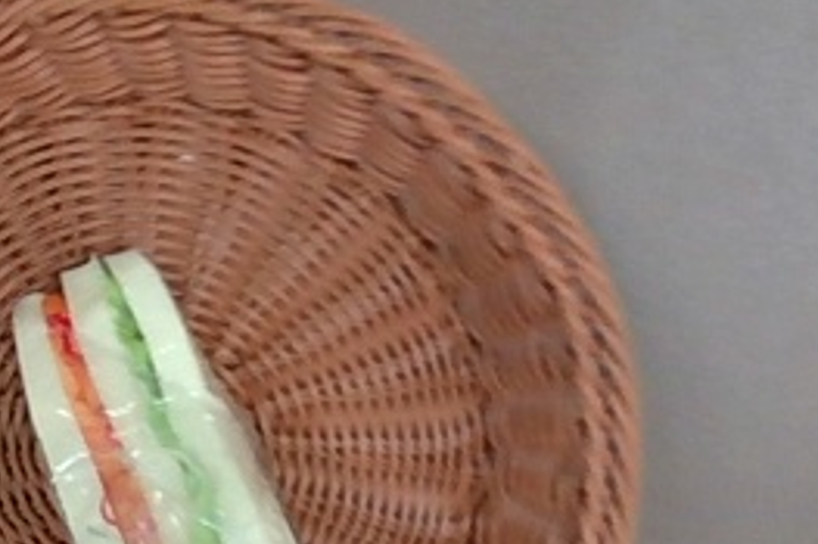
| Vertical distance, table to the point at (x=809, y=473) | 0.0 cm |
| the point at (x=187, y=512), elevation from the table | 9.1 cm |
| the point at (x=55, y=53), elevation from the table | 3.4 cm |
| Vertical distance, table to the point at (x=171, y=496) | 8.7 cm |
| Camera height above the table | 39.4 cm |
